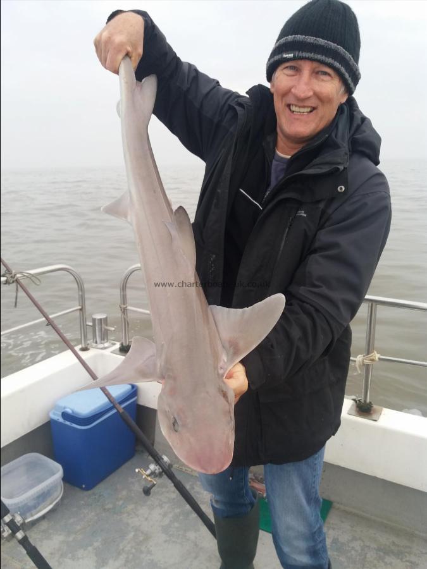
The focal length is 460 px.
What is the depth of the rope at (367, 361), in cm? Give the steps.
Edges: (356, 369), (379, 354)
True span ≈ 17.6 cm
Span in pixels = √((379 − 356)² + (369 − 354)²) = 27 px
Distance from the camera = focal length × true span / span in pixels = 460 × 17.6 / 27 = 299.9 cm
